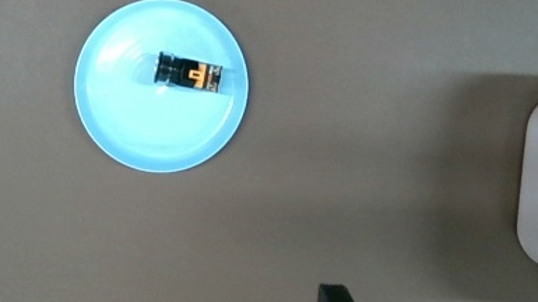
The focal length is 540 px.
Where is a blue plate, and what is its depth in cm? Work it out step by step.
Position in the image: (154, 127)
Opposite edges: (74, 85), (248, 85)
Size in the image = 248 − 74 = 174 px
Physical size ≈ 18.5 cm
Distance from the camera = focal length × physical size ÷ size in the image = 540 × 18.5 ÷ 174 = 57.4 cm
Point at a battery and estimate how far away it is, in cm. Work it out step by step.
Position in the image: (179, 72)
Opposite edges: (157, 66), (220, 80)
Size in the image = √((220 − 157)² + (80 − 66)²) = 65 px
Physical size ≈ 6.6 cm
Distance from the camera = focal length × physical size ÷ size in the image = 540 × 6.6 ÷ 65 = 54.8 cm
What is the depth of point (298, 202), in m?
0.600
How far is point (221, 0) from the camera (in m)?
0.590
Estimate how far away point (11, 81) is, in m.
0.593
